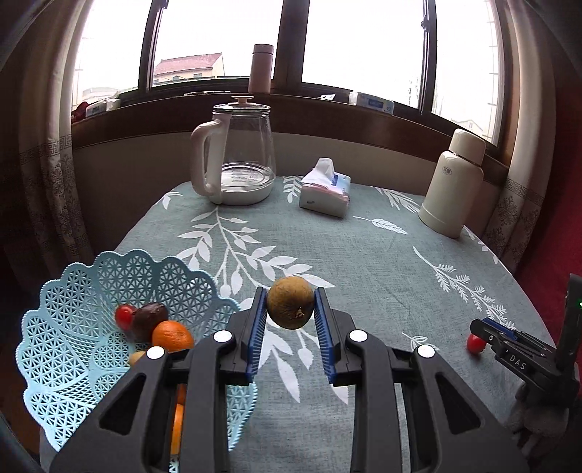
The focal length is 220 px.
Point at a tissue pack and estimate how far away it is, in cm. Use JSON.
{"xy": [326, 187], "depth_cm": 40.6}
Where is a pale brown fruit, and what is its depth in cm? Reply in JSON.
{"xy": [290, 298], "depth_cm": 10.7}
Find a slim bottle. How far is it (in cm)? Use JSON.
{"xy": [457, 176], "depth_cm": 36.5}
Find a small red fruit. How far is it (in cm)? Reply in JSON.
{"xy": [124, 312], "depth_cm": 16.0}
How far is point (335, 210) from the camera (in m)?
0.42
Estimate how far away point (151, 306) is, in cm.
16.3
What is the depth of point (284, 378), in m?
0.17
